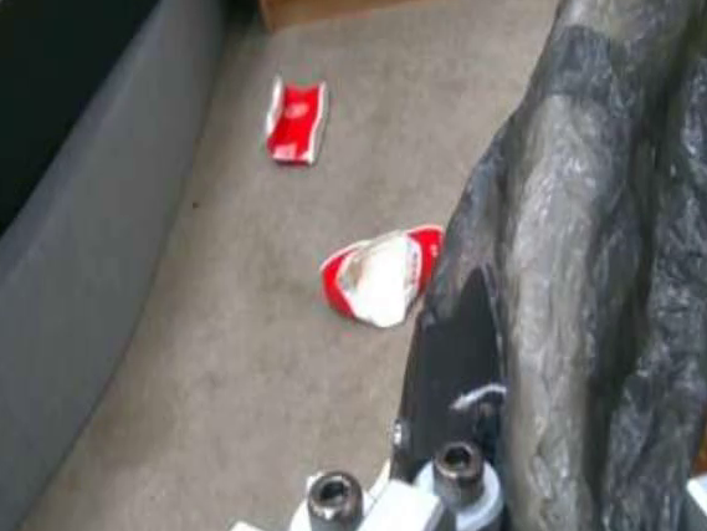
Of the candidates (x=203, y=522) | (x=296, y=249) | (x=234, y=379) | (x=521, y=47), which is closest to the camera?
(x=203, y=522)

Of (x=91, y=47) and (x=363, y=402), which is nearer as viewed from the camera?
(x=363, y=402)

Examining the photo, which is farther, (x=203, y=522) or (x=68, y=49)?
(x=68, y=49)

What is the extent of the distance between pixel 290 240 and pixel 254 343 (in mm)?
150

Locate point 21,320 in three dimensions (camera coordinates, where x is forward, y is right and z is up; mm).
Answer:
(678, -343, -44)

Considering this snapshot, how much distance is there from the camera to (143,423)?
751mm

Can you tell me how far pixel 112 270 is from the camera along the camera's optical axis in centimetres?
81.8

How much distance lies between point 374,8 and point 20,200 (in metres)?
0.754

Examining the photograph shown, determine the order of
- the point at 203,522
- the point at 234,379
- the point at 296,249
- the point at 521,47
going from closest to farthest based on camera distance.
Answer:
1. the point at 203,522
2. the point at 234,379
3. the point at 296,249
4. the point at 521,47

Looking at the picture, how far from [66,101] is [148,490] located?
1.214 ft

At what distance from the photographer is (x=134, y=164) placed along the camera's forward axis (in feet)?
2.909

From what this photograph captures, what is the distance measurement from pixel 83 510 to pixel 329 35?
801 mm

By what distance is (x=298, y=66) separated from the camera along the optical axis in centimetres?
118.3

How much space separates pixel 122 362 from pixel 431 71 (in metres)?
0.601

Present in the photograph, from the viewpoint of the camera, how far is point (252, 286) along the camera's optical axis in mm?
847

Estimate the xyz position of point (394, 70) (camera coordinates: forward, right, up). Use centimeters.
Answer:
(109.3, 7.6, 25.8)

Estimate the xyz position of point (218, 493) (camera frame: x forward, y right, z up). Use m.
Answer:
(0.661, -0.142, -0.183)

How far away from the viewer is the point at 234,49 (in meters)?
1.284

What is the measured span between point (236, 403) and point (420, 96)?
20.01 inches

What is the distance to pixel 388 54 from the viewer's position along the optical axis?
3.702ft

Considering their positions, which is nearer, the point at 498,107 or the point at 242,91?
the point at 498,107

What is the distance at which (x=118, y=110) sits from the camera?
2.798 ft

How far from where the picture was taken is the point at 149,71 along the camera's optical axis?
0.941 m
